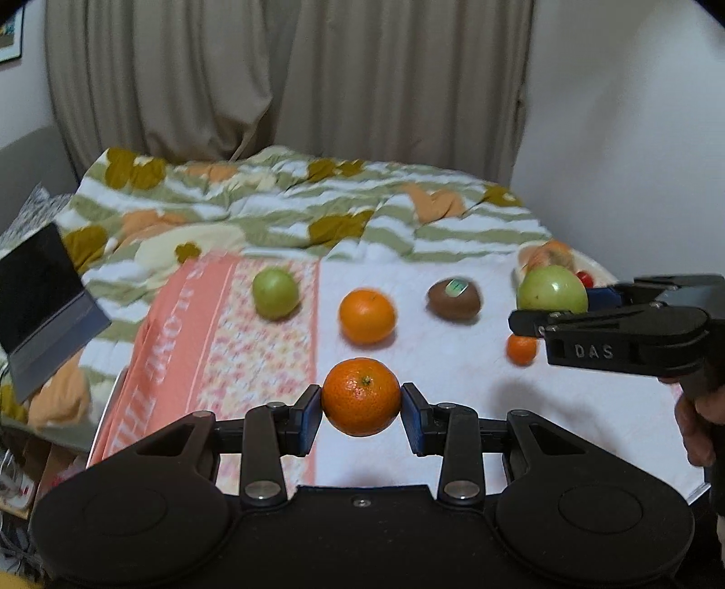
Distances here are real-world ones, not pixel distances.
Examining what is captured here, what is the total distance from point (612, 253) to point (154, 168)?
1.494 meters

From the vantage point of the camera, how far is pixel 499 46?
1031mm

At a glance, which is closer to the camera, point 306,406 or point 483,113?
point 306,406

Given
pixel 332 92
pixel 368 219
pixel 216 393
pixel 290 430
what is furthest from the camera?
pixel 332 92

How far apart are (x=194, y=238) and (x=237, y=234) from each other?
4.29 inches

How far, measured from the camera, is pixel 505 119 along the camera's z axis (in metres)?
1.247

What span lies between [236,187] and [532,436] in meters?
1.036

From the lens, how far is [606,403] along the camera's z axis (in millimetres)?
294

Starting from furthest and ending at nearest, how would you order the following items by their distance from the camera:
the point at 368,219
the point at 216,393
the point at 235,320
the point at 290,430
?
the point at 368,219 → the point at 235,320 → the point at 216,393 → the point at 290,430

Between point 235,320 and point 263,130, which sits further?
point 263,130

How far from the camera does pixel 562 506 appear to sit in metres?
0.049

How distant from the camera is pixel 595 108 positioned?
77.1 cm

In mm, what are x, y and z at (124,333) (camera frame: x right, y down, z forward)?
(-470, 35, 547)

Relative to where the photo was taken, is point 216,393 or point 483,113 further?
point 483,113

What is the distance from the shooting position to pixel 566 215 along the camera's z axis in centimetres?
105.5

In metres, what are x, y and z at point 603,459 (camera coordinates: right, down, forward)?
(0.059, 0.035, 0.061)

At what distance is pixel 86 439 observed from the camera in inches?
18.28

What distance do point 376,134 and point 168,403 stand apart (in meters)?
1.426

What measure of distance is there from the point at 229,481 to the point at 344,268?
0.292 meters

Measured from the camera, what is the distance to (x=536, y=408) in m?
0.290

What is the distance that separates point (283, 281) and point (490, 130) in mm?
1470

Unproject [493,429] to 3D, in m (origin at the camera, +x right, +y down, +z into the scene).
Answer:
(0.041, 0.036, 0.097)

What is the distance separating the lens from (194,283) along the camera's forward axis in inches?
14.68
